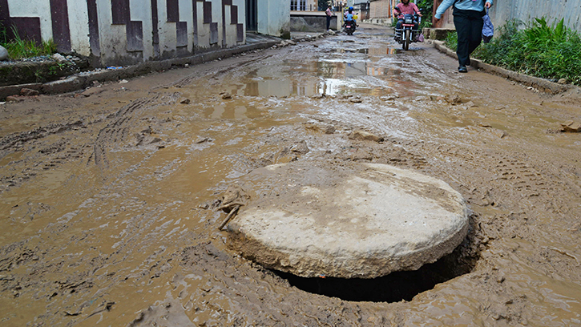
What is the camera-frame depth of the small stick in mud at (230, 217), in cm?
207.4
